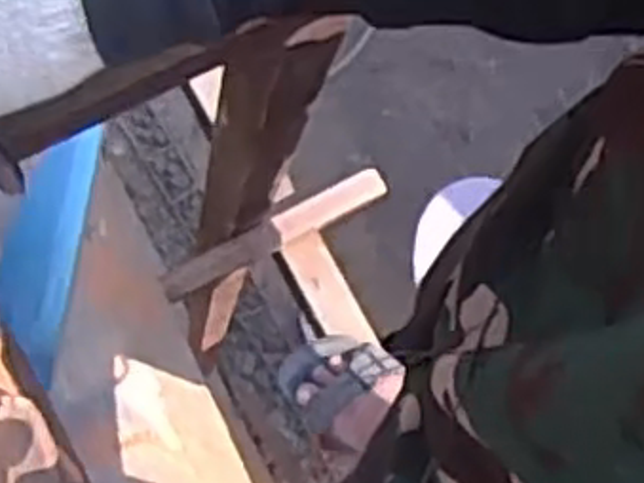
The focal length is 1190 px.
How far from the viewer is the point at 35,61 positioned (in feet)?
1.21

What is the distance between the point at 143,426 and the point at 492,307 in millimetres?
844

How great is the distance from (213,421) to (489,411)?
885 mm

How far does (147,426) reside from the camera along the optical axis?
123.7 cm

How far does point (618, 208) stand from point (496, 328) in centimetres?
8.3

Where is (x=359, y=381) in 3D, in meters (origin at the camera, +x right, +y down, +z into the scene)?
(0.040, 0.152, 1.304)

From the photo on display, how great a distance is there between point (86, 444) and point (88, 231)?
25.3 centimetres

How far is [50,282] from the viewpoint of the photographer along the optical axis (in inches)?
48.90

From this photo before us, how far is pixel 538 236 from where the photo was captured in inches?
17.68

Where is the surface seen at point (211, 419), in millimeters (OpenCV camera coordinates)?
(-116, 187, 1241)

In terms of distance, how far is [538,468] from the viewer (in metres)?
0.36

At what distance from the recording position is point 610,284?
1.177ft

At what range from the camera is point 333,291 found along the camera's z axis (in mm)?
1351

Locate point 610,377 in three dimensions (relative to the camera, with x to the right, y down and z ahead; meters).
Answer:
(0.071, 0.034, 0.305)

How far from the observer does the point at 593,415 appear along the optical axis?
0.32m

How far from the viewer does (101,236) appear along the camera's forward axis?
4.294 feet
